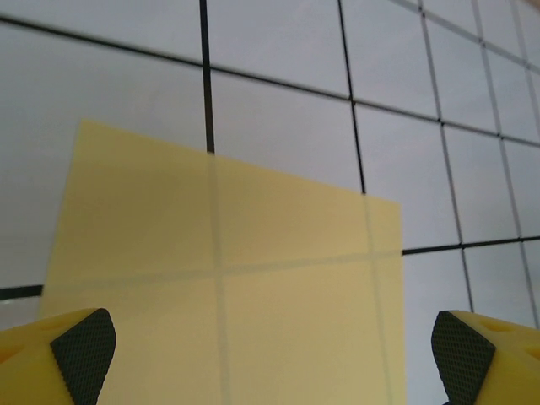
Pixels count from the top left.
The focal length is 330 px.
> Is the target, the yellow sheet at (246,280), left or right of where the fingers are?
The lateral correction needed for the yellow sheet at (246,280) is to the left.
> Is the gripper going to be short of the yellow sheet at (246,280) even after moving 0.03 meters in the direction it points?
yes
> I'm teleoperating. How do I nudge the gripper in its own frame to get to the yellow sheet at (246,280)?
The fingertips will meet the yellow sheet at (246,280) after a gripper-frame move of 0.012 meters to the left, 0.029 meters down and 0.055 meters forward.
